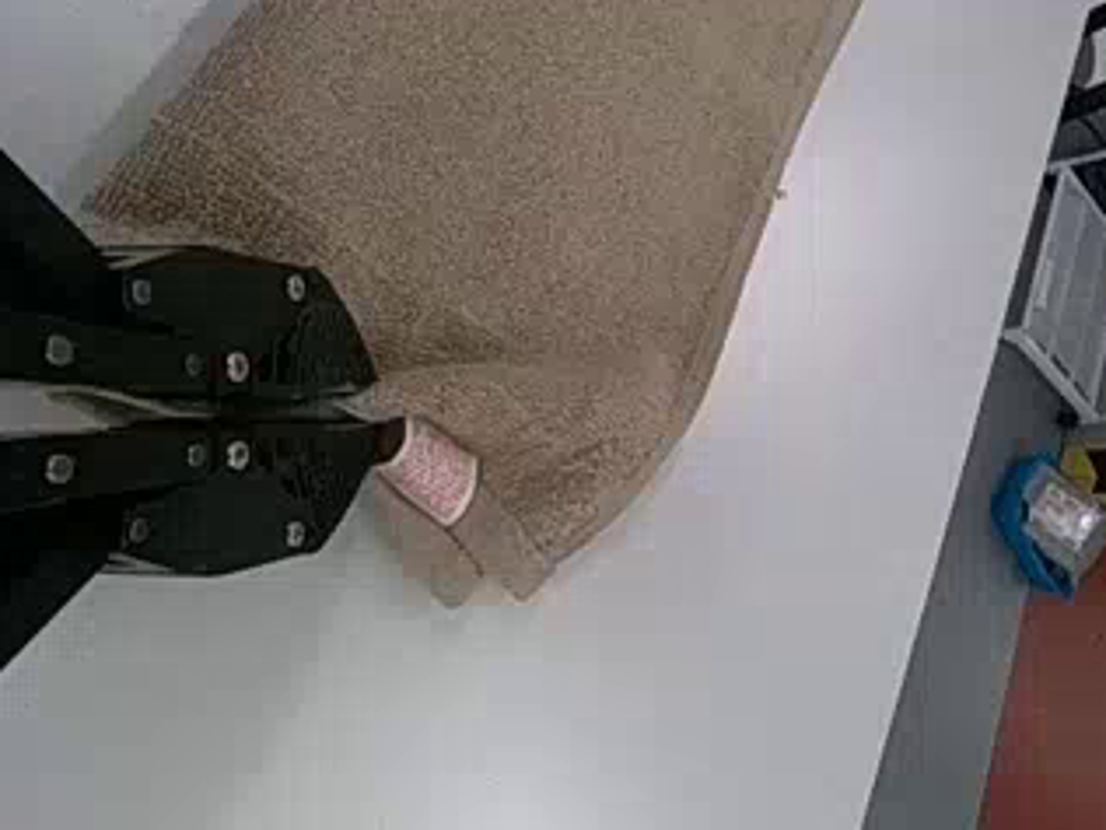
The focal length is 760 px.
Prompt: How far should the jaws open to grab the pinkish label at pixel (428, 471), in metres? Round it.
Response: 0.02 m

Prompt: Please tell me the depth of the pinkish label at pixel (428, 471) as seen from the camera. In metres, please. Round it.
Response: 0.19 m

